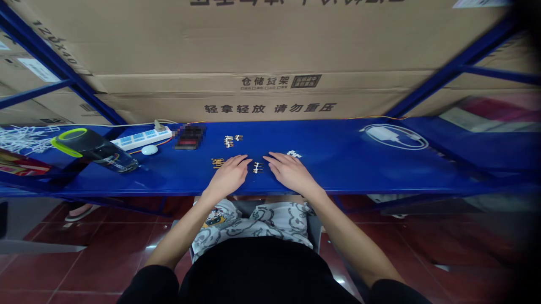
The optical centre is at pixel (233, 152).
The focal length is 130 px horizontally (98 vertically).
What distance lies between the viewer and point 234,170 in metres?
0.333

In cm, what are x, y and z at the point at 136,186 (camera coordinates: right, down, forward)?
(-30.0, 13.8, 41.3)

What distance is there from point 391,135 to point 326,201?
43.2 cm

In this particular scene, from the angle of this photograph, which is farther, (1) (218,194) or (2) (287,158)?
(2) (287,158)

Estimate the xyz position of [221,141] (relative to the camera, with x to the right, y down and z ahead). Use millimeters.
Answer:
(-47, -55, 508)

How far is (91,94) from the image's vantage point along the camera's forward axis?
45.1 centimetres

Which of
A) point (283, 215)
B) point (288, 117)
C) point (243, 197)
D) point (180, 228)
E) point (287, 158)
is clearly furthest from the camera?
point (243, 197)

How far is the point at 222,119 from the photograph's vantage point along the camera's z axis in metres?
0.566

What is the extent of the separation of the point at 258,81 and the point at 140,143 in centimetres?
47.7

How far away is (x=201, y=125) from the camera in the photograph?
0.566m

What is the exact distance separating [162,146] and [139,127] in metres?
0.229

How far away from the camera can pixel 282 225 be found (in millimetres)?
469

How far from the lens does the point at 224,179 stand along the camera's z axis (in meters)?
0.321

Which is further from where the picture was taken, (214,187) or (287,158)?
(287,158)

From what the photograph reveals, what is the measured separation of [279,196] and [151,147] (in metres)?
0.552

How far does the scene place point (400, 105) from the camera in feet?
1.677

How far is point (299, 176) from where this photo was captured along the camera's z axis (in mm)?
316

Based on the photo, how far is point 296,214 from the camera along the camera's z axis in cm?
48.9

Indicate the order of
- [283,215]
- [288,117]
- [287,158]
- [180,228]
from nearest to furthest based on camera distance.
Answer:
1. [180,228]
2. [287,158]
3. [283,215]
4. [288,117]

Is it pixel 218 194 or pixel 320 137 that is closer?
pixel 218 194

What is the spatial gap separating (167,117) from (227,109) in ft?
0.839

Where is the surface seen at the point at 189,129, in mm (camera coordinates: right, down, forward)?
(-182, -128, 552)

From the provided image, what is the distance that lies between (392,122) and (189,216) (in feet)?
2.821
